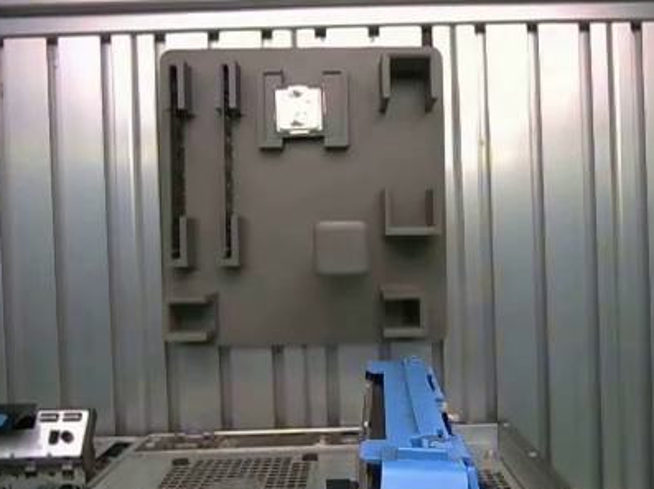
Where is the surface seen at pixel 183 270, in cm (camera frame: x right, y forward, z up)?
(-10.2, 47.4, -1.9)

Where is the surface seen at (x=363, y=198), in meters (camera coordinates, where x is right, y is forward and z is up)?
(0.027, 0.475, 0.033)

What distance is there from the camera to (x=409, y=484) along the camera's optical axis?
0.411ft

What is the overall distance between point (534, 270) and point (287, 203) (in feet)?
0.623

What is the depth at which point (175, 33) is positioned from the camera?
0.489 meters

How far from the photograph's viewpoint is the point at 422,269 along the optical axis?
47.5 cm

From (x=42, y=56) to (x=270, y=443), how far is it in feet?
1.072

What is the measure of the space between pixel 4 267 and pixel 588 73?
45.8 cm

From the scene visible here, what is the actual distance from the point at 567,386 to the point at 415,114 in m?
0.232

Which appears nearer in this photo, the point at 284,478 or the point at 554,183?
the point at 284,478

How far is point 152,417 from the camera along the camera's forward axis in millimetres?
486

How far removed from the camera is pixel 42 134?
0.494 meters

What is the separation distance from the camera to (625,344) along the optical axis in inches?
18.67

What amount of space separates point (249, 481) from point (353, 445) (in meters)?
0.090

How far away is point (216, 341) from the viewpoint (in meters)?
0.479

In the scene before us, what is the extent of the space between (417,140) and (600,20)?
167mm

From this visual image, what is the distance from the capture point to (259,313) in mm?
478

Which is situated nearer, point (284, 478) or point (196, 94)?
point (284, 478)

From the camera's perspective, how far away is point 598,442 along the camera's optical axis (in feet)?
1.557

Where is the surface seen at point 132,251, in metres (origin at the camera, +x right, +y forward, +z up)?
(-0.143, 0.491, -0.005)

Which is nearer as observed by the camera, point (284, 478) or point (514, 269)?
point (284, 478)
